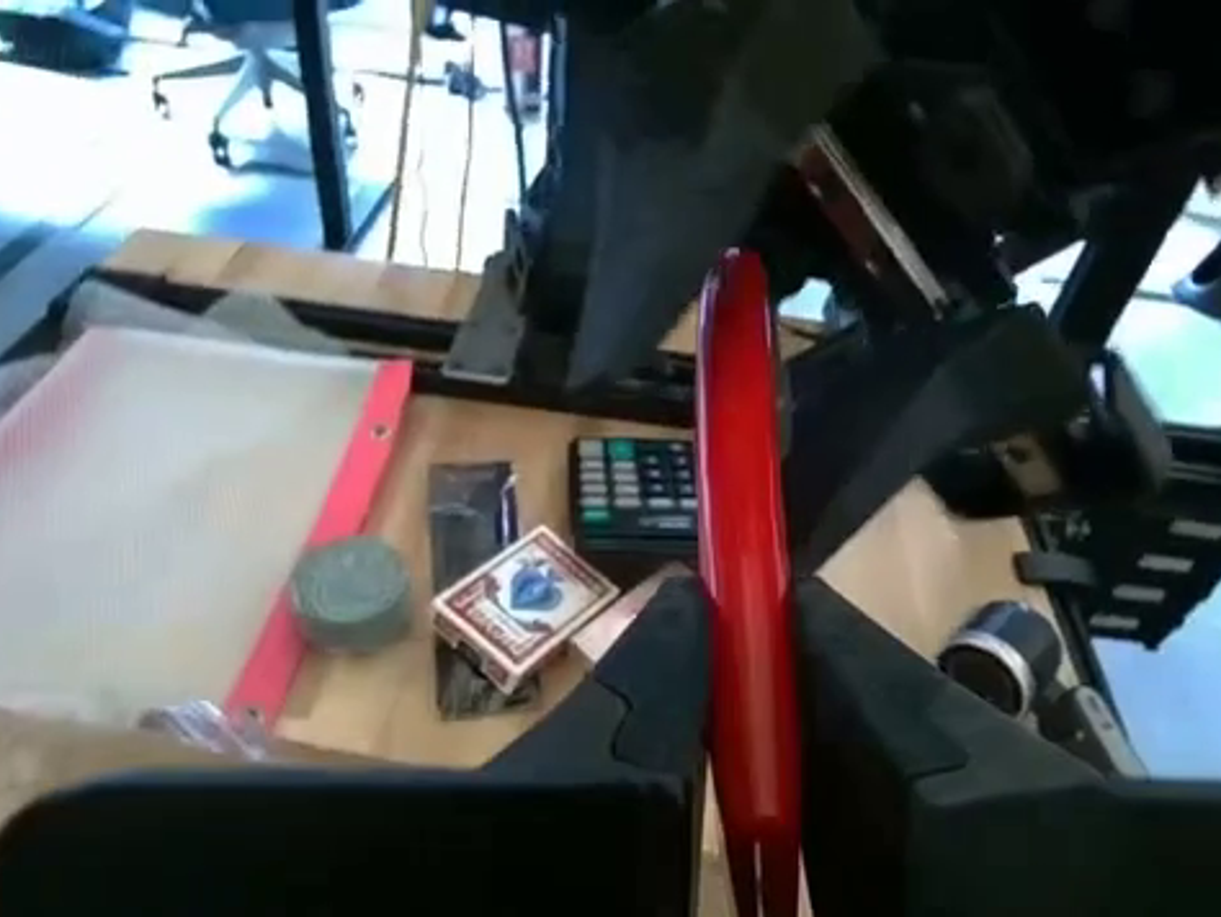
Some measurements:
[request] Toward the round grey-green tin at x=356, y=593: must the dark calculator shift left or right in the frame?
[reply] left
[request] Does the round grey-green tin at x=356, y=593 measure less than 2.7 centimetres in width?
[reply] no
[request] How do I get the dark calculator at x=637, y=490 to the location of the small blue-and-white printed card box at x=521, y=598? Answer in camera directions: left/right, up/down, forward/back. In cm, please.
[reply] left 6.6 centimetres, then down 6.2 centimetres, then back 6.9 centimetres
